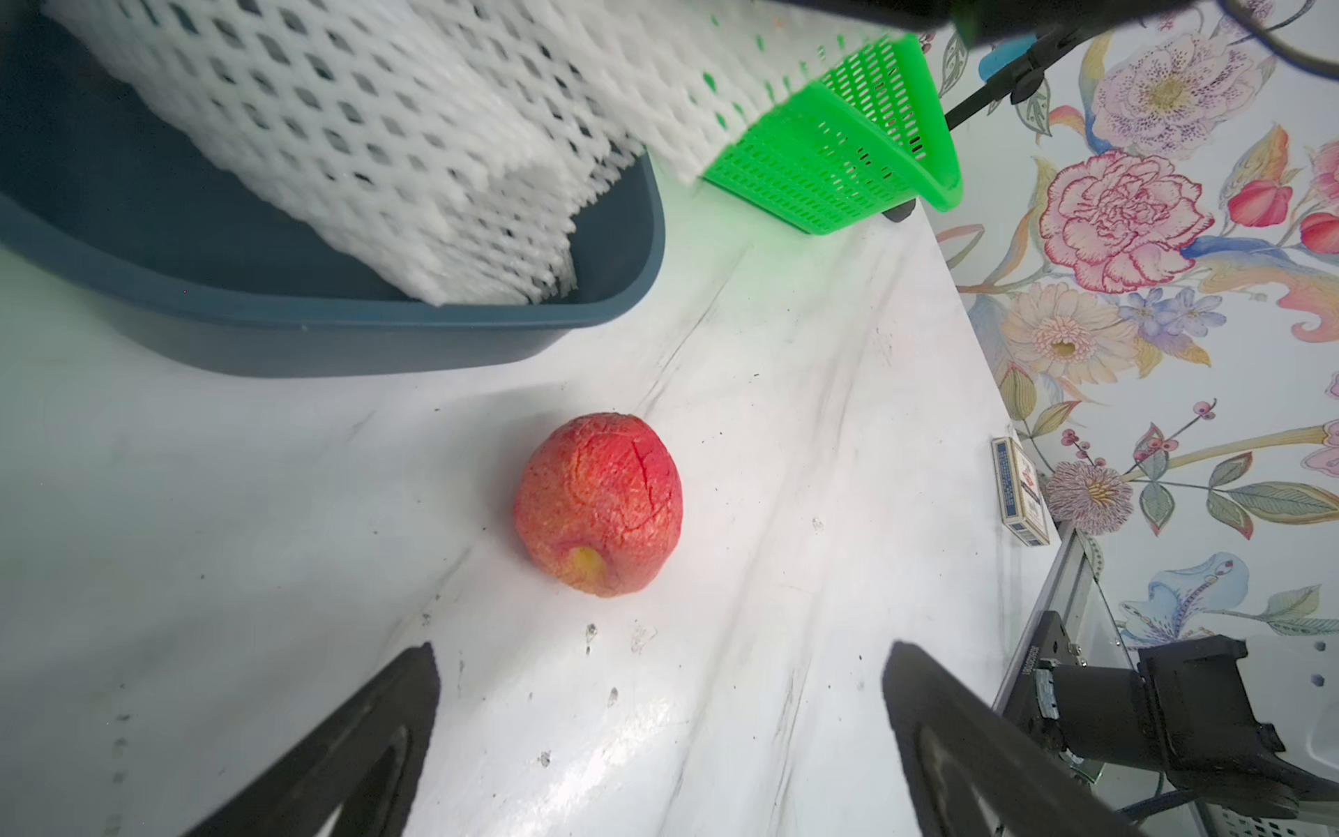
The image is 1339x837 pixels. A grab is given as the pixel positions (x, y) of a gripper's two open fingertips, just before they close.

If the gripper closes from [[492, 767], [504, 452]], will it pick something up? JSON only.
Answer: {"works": false, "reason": "slips"}

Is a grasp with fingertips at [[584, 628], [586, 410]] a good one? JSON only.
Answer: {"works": true}

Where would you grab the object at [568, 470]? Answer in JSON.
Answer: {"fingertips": [[553, 400], [614, 638]]}

